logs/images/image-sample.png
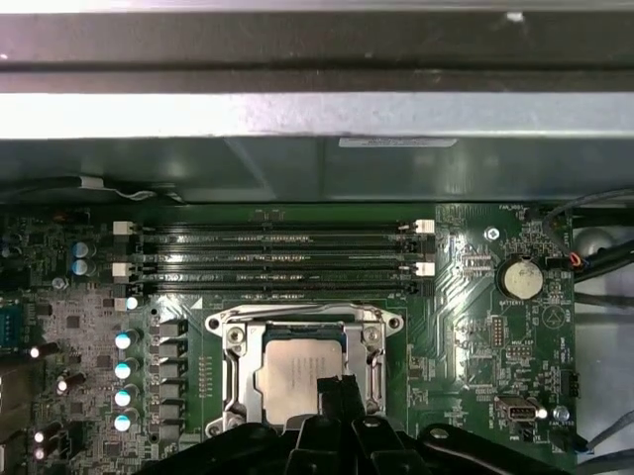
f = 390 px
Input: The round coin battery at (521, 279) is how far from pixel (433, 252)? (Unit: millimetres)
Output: 50
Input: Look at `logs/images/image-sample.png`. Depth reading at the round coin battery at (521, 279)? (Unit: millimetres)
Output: 200
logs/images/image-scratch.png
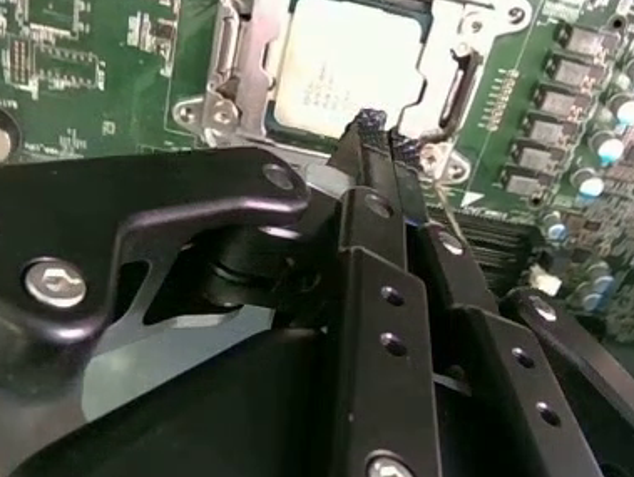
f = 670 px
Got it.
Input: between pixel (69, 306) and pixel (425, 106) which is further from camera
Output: pixel (425, 106)
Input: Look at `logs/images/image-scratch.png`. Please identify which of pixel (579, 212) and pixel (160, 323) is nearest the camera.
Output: pixel (160, 323)
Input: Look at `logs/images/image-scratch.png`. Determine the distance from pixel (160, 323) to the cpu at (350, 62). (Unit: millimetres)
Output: 123
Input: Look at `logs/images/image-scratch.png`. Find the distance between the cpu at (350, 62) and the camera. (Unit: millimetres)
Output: 200
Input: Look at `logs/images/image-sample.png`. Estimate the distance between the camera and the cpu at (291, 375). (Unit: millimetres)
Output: 197
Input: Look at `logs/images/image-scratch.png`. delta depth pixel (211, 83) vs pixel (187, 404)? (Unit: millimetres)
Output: 137
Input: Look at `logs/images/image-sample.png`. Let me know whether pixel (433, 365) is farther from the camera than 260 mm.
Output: No.
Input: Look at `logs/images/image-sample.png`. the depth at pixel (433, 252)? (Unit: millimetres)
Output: 191
